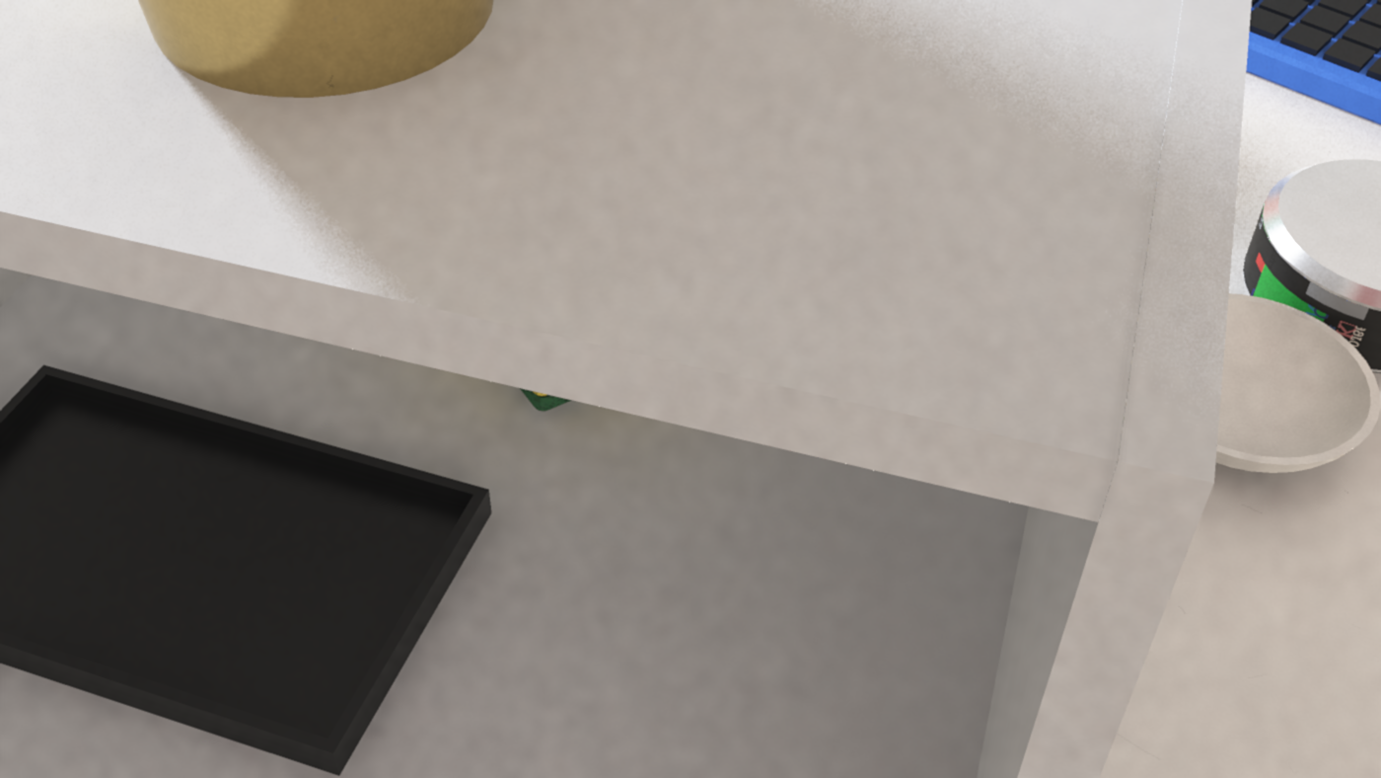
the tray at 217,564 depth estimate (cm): 44
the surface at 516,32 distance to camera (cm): 26
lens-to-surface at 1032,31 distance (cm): 26
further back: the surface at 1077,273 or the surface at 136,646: surface at 136,646
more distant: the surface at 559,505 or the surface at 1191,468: surface at 559,505
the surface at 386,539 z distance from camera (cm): 45
